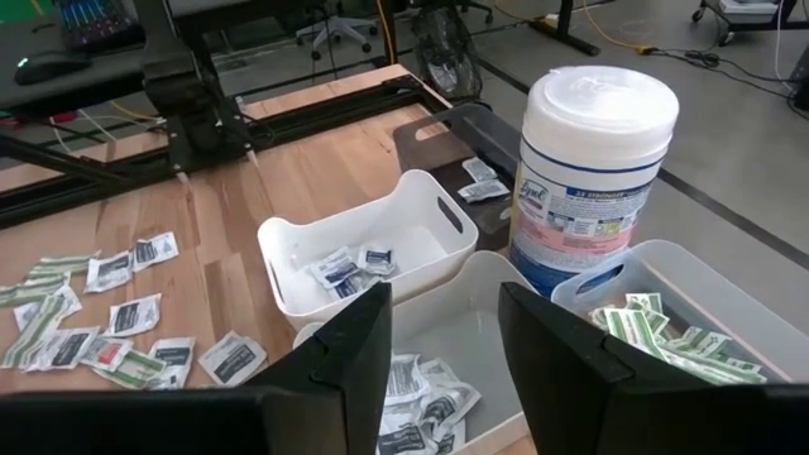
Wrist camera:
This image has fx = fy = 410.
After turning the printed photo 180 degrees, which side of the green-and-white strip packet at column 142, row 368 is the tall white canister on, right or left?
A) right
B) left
B)
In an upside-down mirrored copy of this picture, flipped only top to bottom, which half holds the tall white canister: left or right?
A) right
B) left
A)
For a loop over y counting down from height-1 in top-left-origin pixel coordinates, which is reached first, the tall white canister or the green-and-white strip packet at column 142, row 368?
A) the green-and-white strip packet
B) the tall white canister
A)
